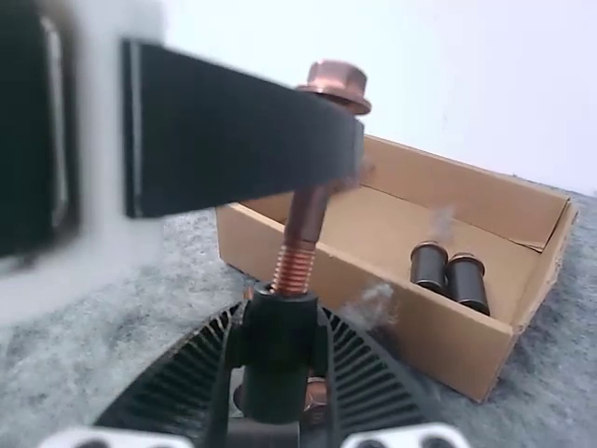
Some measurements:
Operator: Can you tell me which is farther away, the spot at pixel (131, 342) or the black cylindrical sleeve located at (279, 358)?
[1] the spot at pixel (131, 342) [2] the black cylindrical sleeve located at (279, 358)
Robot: 1
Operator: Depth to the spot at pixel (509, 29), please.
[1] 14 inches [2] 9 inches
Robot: 1
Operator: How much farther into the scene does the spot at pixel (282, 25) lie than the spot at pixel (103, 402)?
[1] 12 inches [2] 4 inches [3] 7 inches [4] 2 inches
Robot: 1
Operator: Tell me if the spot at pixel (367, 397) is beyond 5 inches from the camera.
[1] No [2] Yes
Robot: 1
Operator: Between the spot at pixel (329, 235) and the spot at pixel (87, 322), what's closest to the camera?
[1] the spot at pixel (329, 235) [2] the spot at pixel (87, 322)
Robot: 2
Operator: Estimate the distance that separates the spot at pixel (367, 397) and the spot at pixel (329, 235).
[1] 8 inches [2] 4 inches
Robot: 1
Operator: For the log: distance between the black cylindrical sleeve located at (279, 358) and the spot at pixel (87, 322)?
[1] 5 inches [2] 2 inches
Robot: 1
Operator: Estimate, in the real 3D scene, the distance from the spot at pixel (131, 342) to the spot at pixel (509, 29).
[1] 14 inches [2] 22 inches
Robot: 1
